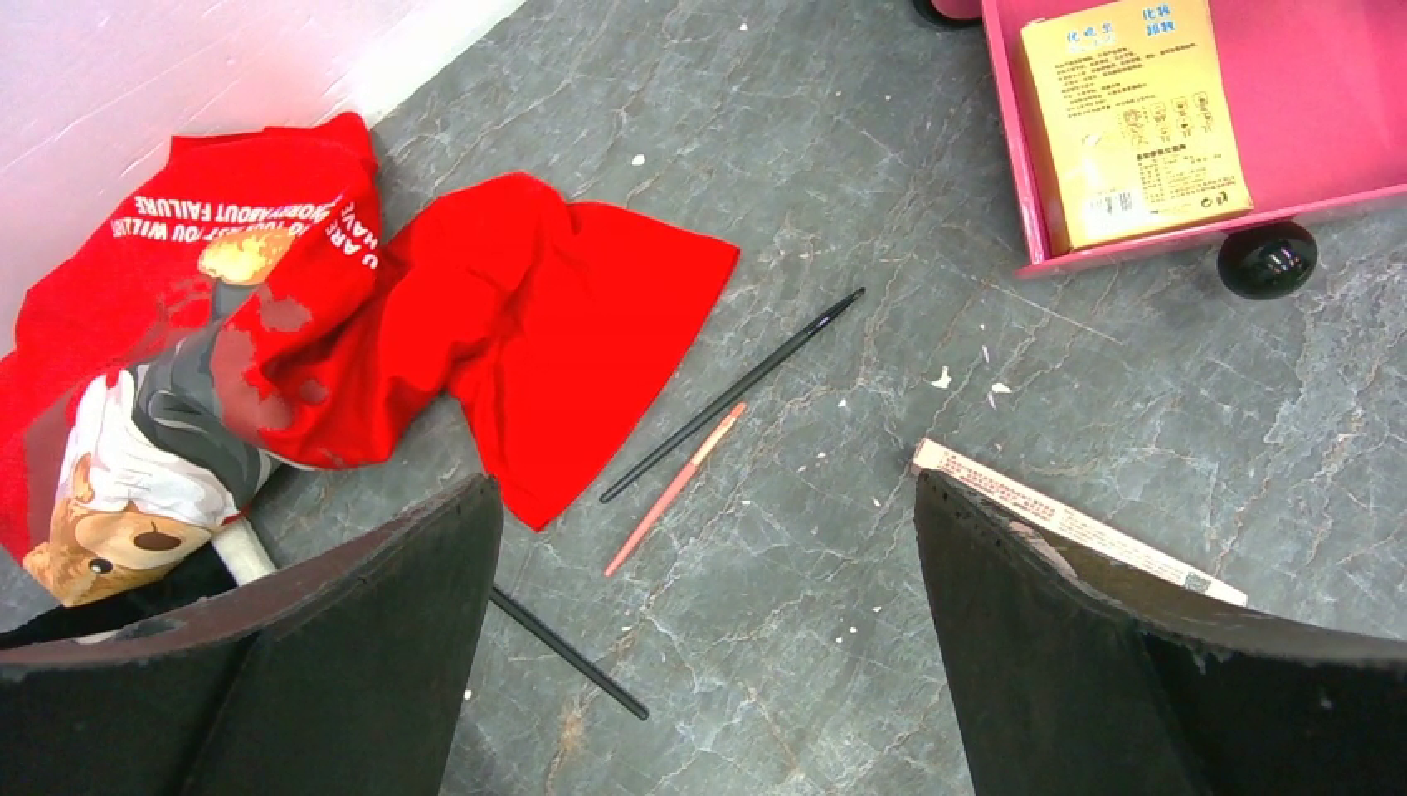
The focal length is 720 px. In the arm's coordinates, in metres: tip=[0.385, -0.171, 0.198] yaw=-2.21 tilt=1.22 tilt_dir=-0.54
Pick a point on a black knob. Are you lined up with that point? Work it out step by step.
Black knob: pixel (1268, 257)
Where the gripper would land if lowered vertically: (815, 568)
Offset right in the picture ≈ 0.179 m
Offset up in the picture ≈ 0.102 m
Picture right, in the arm's axes = (cos(yaw), sin(yaw)) = (cos(-2.21), sin(-2.21)) = (-0.597, -0.803)
Picture up, in the arm's axes = (-sin(yaw), cos(yaw)) = (0.803, -0.597)
Move = offset right * picture right + offset up * picture up = 0.179 * (-0.597, -0.803) + 0.102 * (0.803, -0.597) = (-0.025, -0.205) m
New position = tip + move = (0.385, -0.171) + (-0.025, -0.205) = (0.360, -0.376) m
Length of the move = sqrt((-0.025)^2 + (-0.205)^2) = 0.207 m
Lined up (within 0.02 m)? 0.207 >= 0.02, so no
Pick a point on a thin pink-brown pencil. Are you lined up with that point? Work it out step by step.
Thin pink-brown pencil: pixel (705, 448)
Where the gripper would land if lowered vertically: (815, 568)
Offset right in the picture ≈ -0.048 m
Offset up in the picture ≈ 0.056 m
Picture right, in the arm's axes = (cos(yaw), sin(yaw)) = (cos(-2.21), sin(-2.21)) = (-0.597, -0.803)
Picture up, in the arm's axes = (-sin(yaw), cos(yaw)) = (0.803, -0.597)
Move = offset right * picture right + offset up * picture up = -0.048 * (-0.597, -0.803) + 0.056 * (0.803, -0.597) = (0.074, 0.005) m
New position = tip + move = (0.385, -0.171) + (0.074, 0.005) = (0.459, -0.166) m
Length of the move = sqrt(0.074^2 + 0.005^2) = 0.074 m
Lined up (within 0.02 m)? 0.074 >= 0.02, so no
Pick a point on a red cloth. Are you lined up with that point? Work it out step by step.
Red cloth: pixel (530, 305)
Where the gripper would land if lowered vertically: (815, 568)
Offset right in the picture ≈ -0.142 m
Offset up in the picture ≈ 0.139 m
Picture right, in the arm's axes = (cos(yaw), sin(yaw)) = (cos(-2.21), sin(-2.21)) = (-0.597, -0.803)
Picture up, in the arm's axes = (-sin(yaw), cos(yaw)) = (0.803, -0.597)
Move = offset right * picture right + offset up * picture up = -0.142 * (-0.597, -0.803) + 0.139 * (0.803, -0.597) = (0.196, 0.031) m
New position = tip + move = (0.385, -0.171) + (0.196, 0.031) = (0.581, -0.140) m
Length of the move = sqrt(0.196^2 + 0.031^2) = 0.198 m
Lined up (within 0.02 m)? 0.198 >= 0.02, so no
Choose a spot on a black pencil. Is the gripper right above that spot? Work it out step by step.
Black pencil: pixel (818, 324)
Where the gripper would land if lowered vertically: (815, 568)
Offset right in the picture ≈ 0.008 m
Offset up in the picture ≈ 0.113 m
Picture right, in the arm's axes = (cos(yaw), sin(yaw)) = (cos(-2.21), sin(-2.21)) = (-0.597, -0.803)
Picture up, in the arm's axes = (-sin(yaw), cos(yaw)) = (0.803, -0.597)
Move = offset right * picture right + offset up * picture up = 0.008 * (-0.597, -0.803) + 0.113 * (0.803, -0.597) = (0.086, -0.074) m
New position = tip + move = (0.385, -0.171) + (0.086, -0.074) = (0.471, -0.245) m
Length of the move = sqrt(0.086^2 + (-0.074)^2) = 0.113 m
Lined up (within 0.02 m)? 0.113 >= 0.02, so no
